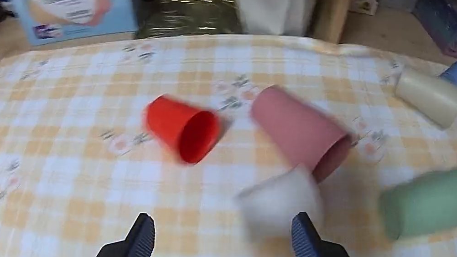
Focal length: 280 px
To pan the camera from the pink cup at (308, 136) toward the white cup at (440, 100), which way should it turn, left or right?
right
If a detector's box for the white cup at (440, 100) landed squarely on the pink cup at (308, 136), is the box displaced to the right or left of where it belongs?
left
